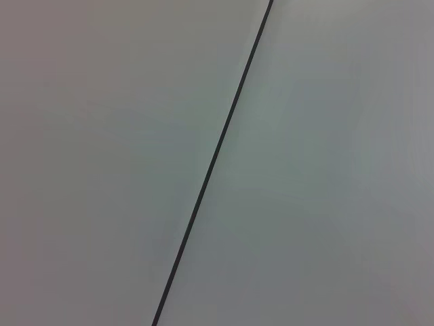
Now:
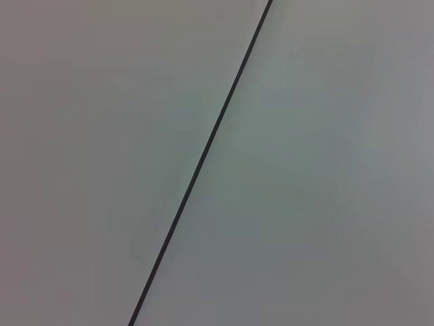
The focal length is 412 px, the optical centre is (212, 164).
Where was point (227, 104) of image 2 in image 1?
[221, 145]
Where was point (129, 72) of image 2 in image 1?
[125, 121]
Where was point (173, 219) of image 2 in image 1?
[175, 262]
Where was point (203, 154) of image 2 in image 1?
[200, 195]
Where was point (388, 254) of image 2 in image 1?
[391, 285]
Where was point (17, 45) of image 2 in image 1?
[15, 103]
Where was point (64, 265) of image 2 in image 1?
[68, 317]
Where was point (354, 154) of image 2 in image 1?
[349, 186]
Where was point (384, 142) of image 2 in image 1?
[378, 173]
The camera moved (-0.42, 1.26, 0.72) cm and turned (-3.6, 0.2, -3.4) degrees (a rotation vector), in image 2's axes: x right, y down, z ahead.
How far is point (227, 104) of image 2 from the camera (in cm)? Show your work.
Match in image 1: (221, 145)
Lens distortion: small
Corrected for the turn = (221, 145) rotated by (3.6, -0.2, 3.4) degrees = (221, 119)
Shift in y = 119 - 104 = 15 px
Pixels from centre = 119 - 164 = -45 px
Depth = (focal length · move down - pixels from centre · move ahead) / shift = (412 · 1.26 - (-45) · 0.72) / 15 = (519.12 - (-32.4)) / 15 = 551.52 / 15 = 36.8 cm
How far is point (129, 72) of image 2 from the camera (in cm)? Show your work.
Match in image 1: (125, 121)
Lens distortion: small
Corrected for the turn = (125, 121) rotated by (3.6, -0.2, 3.4) degrees = (126, 89)
Shift in y = 89 - 72 = 17 px
Pixels from centre = 89 - 164 = -75 px
Depth = (focal length · move down - pixels from centre · move ahead) / shift = (412 · 1.26 - (-75) · 0.72) / 17 = (519.12 - (-54)) / 17 = 573.12 / 17 = 33.7 cm
